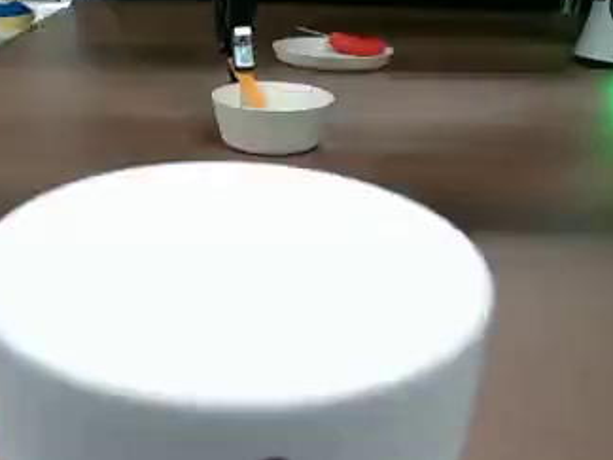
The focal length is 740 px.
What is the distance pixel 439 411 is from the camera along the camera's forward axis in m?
0.082

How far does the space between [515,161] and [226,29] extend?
11.88 inches

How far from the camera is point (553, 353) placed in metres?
0.407

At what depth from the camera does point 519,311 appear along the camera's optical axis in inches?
17.69

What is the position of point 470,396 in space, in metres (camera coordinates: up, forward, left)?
(-0.020, 0.089, -0.020)

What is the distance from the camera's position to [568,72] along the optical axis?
1.144 m

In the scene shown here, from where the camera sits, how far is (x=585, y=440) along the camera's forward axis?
33.8 centimetres

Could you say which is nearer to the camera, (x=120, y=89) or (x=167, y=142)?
(x=167, y=142)

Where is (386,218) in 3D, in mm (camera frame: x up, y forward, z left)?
(1, 102, -11)

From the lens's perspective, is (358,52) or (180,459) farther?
(358,52)

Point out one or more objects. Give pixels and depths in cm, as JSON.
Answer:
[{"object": "white oil pot", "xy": [231, 459], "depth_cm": 7.1}]

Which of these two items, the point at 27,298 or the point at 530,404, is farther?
the point at 530,404

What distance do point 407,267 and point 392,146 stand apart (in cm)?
66.9

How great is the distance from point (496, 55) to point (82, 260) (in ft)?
4.107

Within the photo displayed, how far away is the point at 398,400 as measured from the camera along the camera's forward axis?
0.075 m

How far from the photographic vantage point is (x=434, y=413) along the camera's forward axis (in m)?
0.081

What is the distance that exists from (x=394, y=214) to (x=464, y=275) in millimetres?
15

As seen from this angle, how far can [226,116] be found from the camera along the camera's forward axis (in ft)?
2.323
